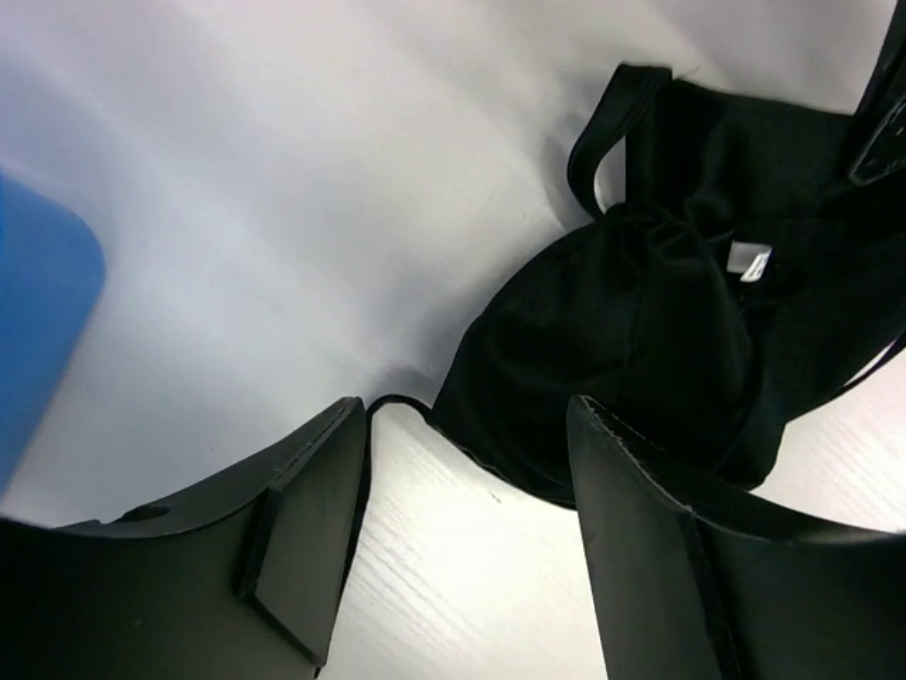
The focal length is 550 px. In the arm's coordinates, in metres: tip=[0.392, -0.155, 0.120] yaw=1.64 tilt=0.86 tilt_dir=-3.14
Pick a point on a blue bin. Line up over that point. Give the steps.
Blue bin: pixel (51, 258)
Where the gripper would land: (451, 384)
Error right in the picture ≈ -0.133 m
Error up in the picture ≈ 0.047 m
Picture right, in the arm's axes = (cos(yaw), sin(yaw)) = (cos(1.64), sin(1.64)) = (-0.069, 0.998)
Picture up, in the arm's axes = (-sin(yaw), cos(yaw)) = (-0.998, -0.069)
Move = error right * picture right + error up * picture up = -0.133 * (-0.069, 0.998) + 0.047 * (-0.998, -0.069) = (-0.038, -0.136) m
Target = tip + move = (0.392, -0.155) + (-0.038, -0.136) = (0.354, -0.291) m
Distance to move = sqrt((-0.038)^2 + (-0.136)^2) = 0.141 m
Already lined up (within 0.02 m)? 0.141 >= 0.02, so no
